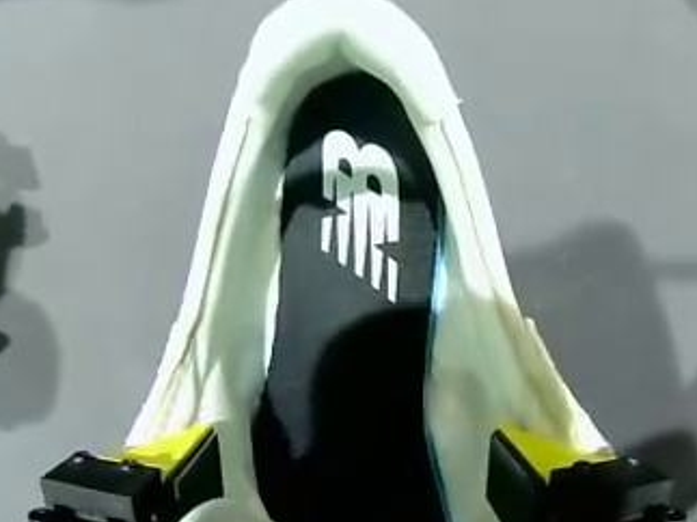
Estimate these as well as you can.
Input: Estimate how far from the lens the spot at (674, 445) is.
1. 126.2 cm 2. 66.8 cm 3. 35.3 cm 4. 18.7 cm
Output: 4
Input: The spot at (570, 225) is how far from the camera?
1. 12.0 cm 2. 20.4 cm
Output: 2
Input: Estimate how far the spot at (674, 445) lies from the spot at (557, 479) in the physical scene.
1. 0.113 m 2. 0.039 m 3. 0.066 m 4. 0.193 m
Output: 4
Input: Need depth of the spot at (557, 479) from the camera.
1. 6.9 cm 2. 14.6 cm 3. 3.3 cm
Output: 1
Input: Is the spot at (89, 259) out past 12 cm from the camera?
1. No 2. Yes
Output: 2
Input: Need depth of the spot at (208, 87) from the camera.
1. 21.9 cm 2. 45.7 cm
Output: 1
